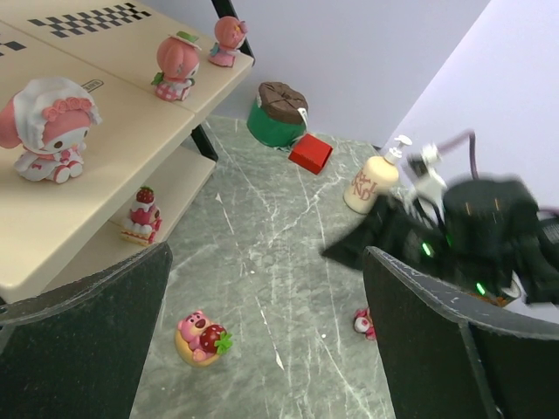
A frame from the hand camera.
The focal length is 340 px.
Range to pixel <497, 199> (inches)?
11.4 in.
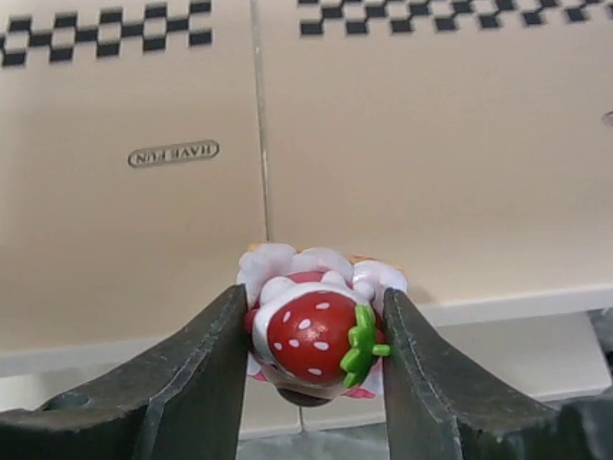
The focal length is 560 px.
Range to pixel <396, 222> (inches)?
9.2 in.
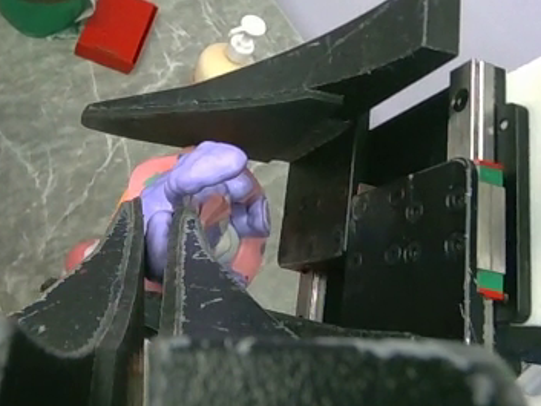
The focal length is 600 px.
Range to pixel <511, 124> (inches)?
5.7 in.
